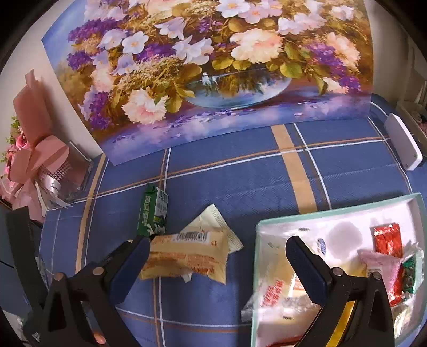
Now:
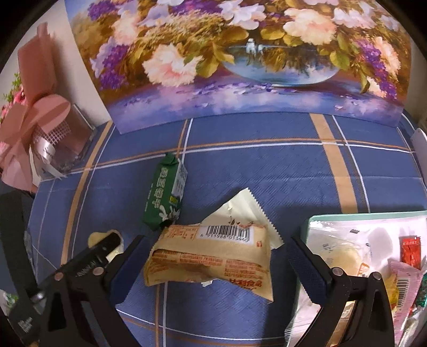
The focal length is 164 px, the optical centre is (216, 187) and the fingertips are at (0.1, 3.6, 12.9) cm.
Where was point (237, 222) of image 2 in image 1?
[202, 230]
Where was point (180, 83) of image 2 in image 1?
[155, 120]
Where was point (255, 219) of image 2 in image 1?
[219, 227]
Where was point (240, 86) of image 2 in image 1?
[204, 115]
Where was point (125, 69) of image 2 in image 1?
[109, 112]
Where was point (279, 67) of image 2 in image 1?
[234, 92]
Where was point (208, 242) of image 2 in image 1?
[178, 244]
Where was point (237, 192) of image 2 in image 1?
[206, 207]
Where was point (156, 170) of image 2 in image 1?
[142, 197]
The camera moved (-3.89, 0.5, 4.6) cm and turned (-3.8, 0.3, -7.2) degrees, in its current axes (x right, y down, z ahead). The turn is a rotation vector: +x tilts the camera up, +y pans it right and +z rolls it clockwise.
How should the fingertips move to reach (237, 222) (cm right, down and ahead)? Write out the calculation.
Match in image 1: (202, 230)
Lens distortion: small
Without the rotation = (202, 230) rotated by (3.8, -0.3, 7.2) degrees = (197, 217)
Disparity in x = 197 - 237 = -40 px
Pixels from centre = 197 - 216 = -19 px
Depth = (focal length * move right - pixels from centre * move ahead) / disparity = (164 * (-3.89) - (-19) * 4.6) / (-40) = (-637.96 - (-87.4)) / (-40) = -550.56 / (-40) = 13.8 cm
Right of the camera = (x - centre x) * depth / focal length = (237 - 216) * 13.8 / 164 = 1.8 cm
Down from the camera = (y - centre y) * depth / focal length = (222 - 187) * 13.8 / 164 = 2.9 cm
From the fingertips = (right, down, depth) - fingertips = (1.8, 2.9, 13.8) - (0.1, 3.6, 12.9) = (1.7, -0.7, 0.9) cm
Between the fingers? maybe
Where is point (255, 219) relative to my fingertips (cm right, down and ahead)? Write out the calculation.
Match in image 1: (219, 227)
Lens distortion: small
Without the rotation = (219, 227) rotated by (3.8, -0.3, 7.2) degrees = (214, 216)
Disparity in x = 214 - 255 = -41 px
Pixels from centre = 214 - 216 = -2 px
Depth = (focal length * move right - pixels from centre * move ahead) / disparity = (164 * (-3.89) - (-2) * 4.6) / (-41) = (-637.96 - (-9.2)) / (-41) = -628.76 / (-41) = 15.3 cm
Right of the camera ~ 3.8 cm
Down from the camera ~ 3.1 cm
From the fingertips = (right, down, depth) - fingertips = (3.8, 3.1, 15.3) - (0.1, 3.6, 12.9) = (3.7, -0.5, 2.4) cm
Between the fingers? no
